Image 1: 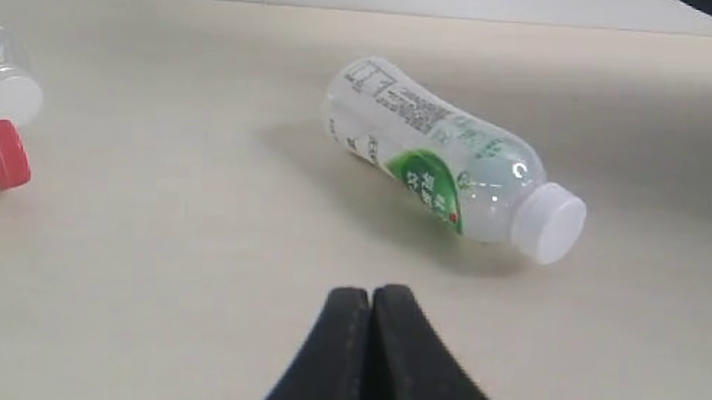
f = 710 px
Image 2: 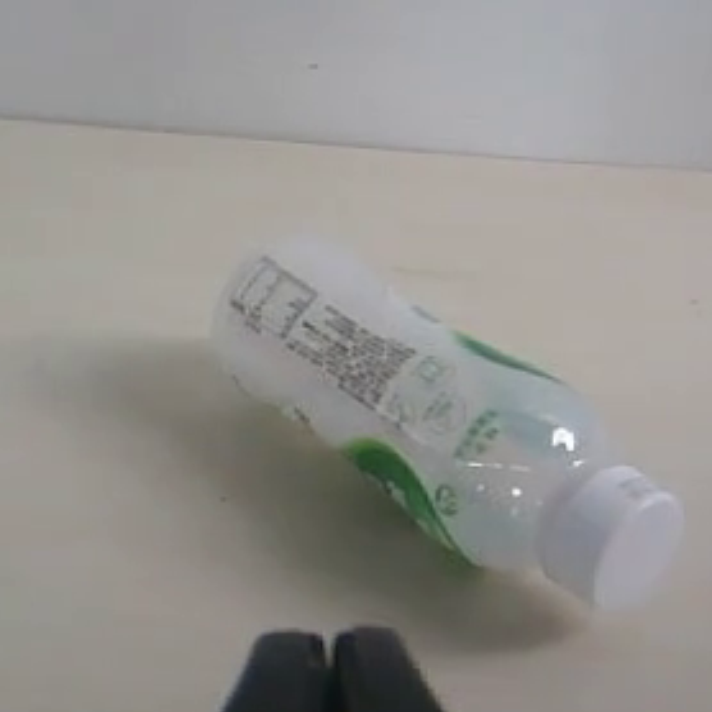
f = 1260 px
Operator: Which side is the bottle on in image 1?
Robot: Right
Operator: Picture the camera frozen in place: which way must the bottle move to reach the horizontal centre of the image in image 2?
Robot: Left
